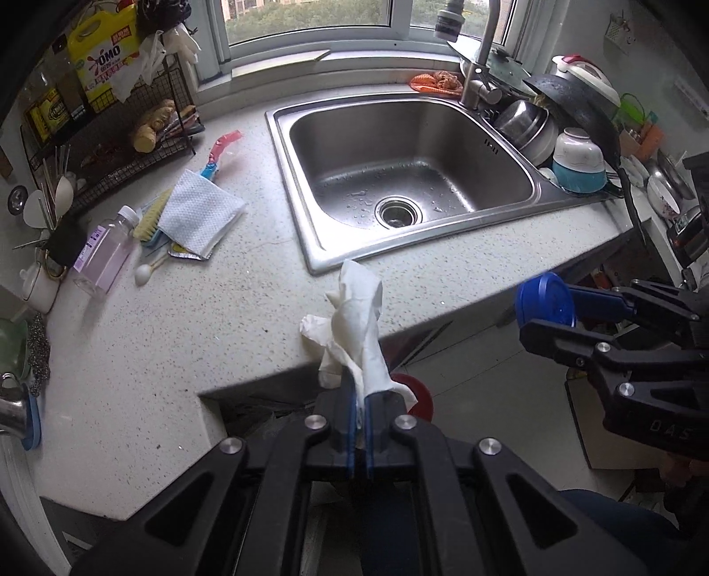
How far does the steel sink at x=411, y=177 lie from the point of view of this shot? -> approx. 58.6 centimeters
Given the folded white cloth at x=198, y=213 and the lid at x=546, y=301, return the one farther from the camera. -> the folded white cloth
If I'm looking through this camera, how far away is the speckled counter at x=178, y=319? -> approx. 23.8 centimeters
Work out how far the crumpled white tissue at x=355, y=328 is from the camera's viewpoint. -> approx. 12.6 centimeters
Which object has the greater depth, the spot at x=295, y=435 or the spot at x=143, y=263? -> the spot at x=143, y=263
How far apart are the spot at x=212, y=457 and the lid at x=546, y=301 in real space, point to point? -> approx. 15.1 centimeters
